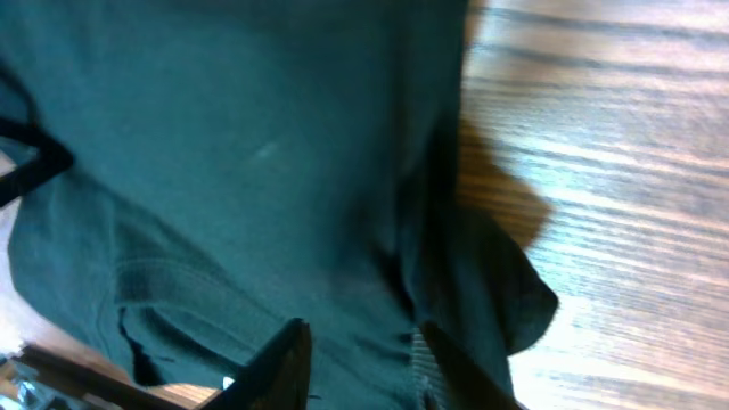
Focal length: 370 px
- How far off is the surface at column 681, row 318 from whoever took this picture? (Unit: cm)
- Approx. 13.3 cm.
- What's the camera's distance to the surface at column 486, row 97? (Unit: cm)
- Approx. 11.8 cm.
- Estimate the distance from the camera to the surface at column 519, row 91. (Unit: cm)
- Approx. 11.4 cm.
